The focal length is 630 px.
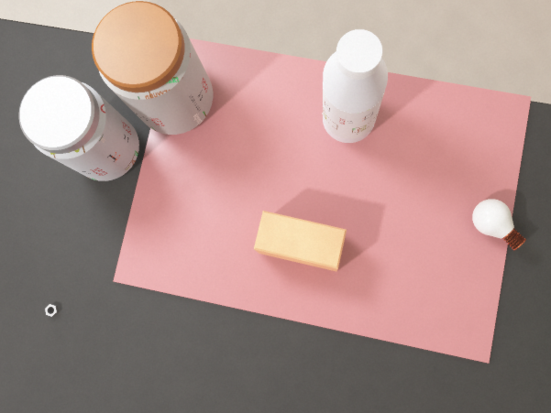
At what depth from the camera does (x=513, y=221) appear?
0.54 metres

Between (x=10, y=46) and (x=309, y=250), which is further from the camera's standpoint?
(x=10, y=46)

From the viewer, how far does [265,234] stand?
0.50m

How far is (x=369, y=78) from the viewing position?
1.410 feet

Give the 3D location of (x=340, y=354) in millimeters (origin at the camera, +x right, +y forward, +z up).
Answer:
(56, 535, -127)

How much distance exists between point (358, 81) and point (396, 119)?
14.0 cm

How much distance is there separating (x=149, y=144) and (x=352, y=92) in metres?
0.22

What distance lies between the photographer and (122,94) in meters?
0.47

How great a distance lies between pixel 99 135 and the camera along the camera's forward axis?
477mm

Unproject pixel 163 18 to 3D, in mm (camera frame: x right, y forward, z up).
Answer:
(-81, 454, 137)

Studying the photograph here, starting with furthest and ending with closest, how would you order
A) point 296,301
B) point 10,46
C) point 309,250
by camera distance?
1. point 10,46
2. point 296,301
3. point 309,250

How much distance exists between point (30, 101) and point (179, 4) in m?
1.11

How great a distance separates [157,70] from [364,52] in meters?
0.15

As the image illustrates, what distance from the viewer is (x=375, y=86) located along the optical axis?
44.1 centimetres

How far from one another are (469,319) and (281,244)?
0.573ft

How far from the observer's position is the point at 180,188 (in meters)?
0.56

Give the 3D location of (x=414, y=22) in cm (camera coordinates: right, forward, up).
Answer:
(32.3, 144.8, 42.7)

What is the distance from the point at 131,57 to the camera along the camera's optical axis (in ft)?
1.48

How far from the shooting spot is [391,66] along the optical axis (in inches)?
56.56

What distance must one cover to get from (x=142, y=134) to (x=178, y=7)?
1.01m

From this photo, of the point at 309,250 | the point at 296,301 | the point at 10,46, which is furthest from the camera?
the point at 10,46

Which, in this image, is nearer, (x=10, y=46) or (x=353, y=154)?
(x=353, y=154)

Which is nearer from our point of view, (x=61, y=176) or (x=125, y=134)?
(x=125, y=134)
